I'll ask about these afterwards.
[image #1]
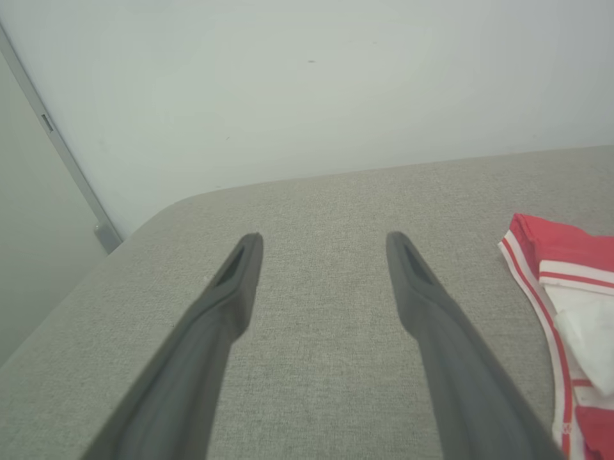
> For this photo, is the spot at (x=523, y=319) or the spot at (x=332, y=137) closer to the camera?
The spot at (x=523, y=319)
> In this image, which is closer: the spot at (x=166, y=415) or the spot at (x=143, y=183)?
The spot at (x=166, y=415)
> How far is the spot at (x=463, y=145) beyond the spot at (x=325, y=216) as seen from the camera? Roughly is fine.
Approx. 22 cm
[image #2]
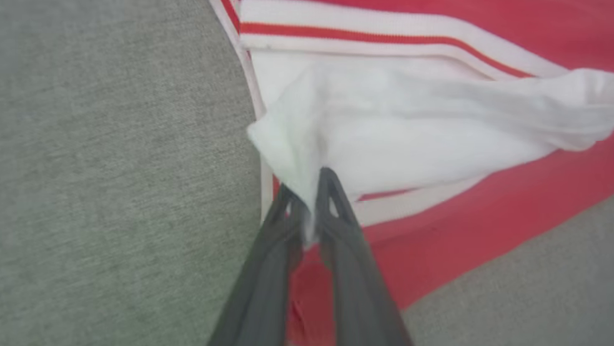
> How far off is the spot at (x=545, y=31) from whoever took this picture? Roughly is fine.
Approx. 14 cm
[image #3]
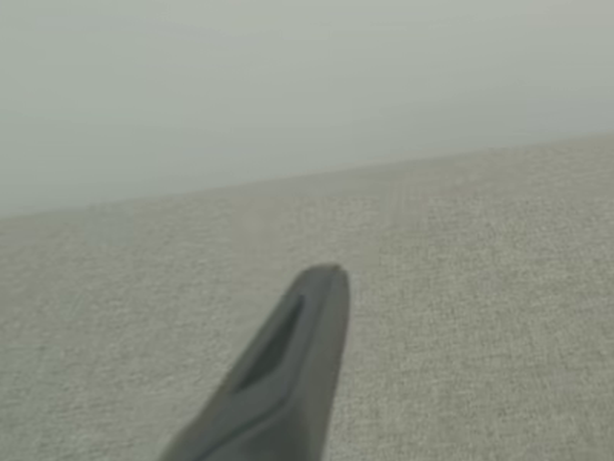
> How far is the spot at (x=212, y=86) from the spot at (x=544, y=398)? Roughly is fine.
Approx. 41 cm
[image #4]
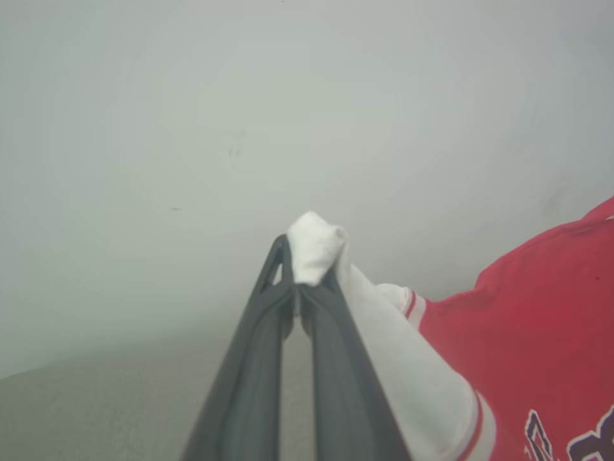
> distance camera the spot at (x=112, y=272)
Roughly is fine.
Approx. 56 cm
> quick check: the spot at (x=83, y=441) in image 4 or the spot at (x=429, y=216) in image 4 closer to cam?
The spot at (x=83, y=441) in image 4
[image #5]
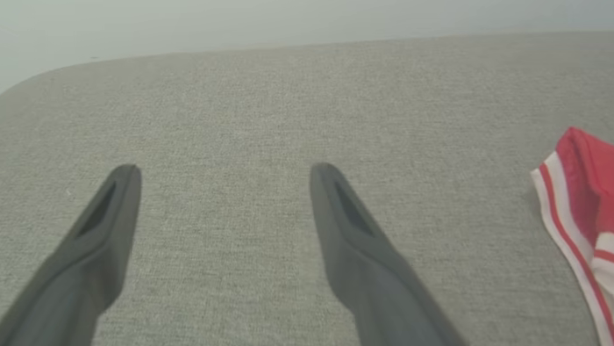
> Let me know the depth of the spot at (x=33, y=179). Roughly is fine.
Approx. 29 cm
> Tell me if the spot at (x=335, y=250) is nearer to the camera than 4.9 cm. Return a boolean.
False
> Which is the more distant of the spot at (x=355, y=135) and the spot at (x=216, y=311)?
The spot at (x=355, y=135)
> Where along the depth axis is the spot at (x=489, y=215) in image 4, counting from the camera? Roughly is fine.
Approx. 66 cm
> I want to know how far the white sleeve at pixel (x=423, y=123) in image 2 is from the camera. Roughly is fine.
Approx. 12 cm
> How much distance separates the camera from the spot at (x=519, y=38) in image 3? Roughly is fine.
Approx. 53 cm
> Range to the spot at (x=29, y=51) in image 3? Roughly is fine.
Approx. 59 cm
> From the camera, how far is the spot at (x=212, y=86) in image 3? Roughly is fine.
Approx. 58 cm
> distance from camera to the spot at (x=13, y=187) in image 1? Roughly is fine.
Approx. 66 cm
